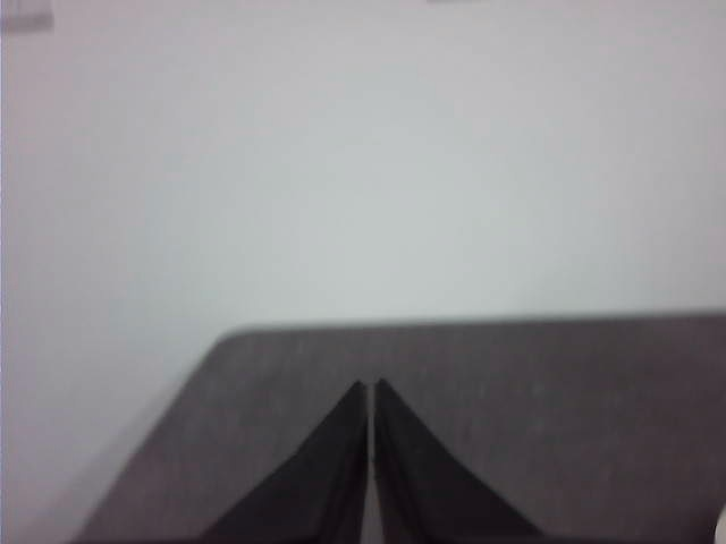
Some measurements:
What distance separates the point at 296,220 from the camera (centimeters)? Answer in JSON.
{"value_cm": 73.1}
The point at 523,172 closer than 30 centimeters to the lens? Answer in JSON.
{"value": false}
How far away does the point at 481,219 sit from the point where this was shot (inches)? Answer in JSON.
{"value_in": 28.7}
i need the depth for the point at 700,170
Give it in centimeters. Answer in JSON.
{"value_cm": 70.6}
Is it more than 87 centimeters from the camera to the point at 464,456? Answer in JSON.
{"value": false}
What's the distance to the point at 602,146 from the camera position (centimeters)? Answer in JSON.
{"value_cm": 69.6}
